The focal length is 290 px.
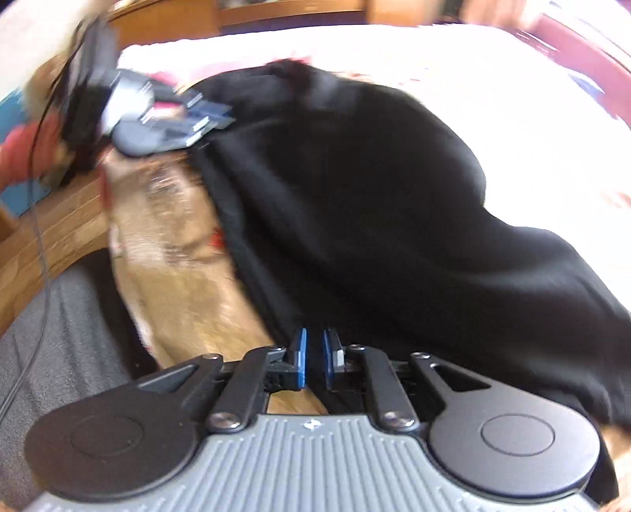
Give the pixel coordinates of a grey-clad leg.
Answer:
(59, 343)

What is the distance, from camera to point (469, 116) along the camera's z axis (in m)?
0.326

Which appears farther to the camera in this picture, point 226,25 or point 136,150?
point 226,25

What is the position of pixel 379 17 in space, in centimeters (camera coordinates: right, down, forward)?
(29.7, -109.8, 94.7)

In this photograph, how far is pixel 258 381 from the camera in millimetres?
72

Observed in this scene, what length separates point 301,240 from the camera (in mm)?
222

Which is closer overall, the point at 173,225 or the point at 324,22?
the point at 173,225

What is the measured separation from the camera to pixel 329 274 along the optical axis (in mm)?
210

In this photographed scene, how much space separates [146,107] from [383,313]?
0.888 feet

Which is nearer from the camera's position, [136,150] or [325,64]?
[136,150]

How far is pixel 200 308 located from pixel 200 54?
1.681ft

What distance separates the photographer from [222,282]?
217 mm

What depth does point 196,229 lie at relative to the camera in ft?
0.782

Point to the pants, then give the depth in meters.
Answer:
(375, 221), 0.210 meters

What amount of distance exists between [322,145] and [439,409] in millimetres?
235

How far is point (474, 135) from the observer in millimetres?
305

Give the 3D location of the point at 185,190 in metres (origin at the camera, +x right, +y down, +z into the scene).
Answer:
(-0.121, -0.069, 0.257)

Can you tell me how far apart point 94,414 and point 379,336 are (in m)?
0.175

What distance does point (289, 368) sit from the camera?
9.2cm
